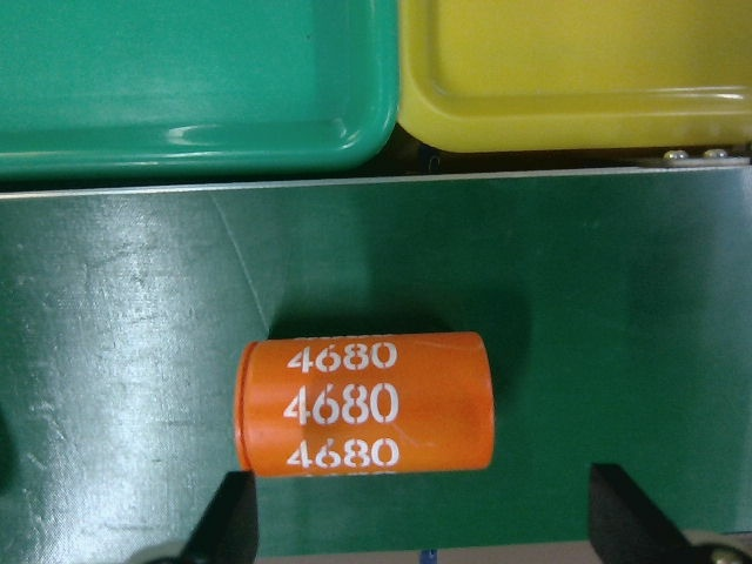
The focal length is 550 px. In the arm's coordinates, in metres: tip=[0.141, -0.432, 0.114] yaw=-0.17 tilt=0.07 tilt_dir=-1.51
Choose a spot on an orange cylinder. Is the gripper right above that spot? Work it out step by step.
Orange cylinder: at (380, 404)
Spot straight below the gripper: (414, 456)
Offset right in the picture ≈ -0.010 m
Offset up in the picture ≈ 0.017 m
Picture right, in the arm's axes = (cos(yaw), sin(yaw)) = (cos(-0.17), sin(-0.17)) = (0.986, -0.169)
Picture up, in the arm's axes = (-sin(yaw), cos(yaw)) = (0.169, 0.986)
Move = offset right × picture right + offset up × picture up = -0.010 × (0.986, -0.169) + 0.017 × (0.169, 0.986) = (-0.007, 0.018) m
Goal = tip + move = (0.141, -0.432) + (-0.007, 0.018) = (0.134, -0.414) m
Distance to move = √((-0.007)² + 0.018²) = 0.019 m
Lined up (within 0.02 m)? 0.019 < 0.02, so yes
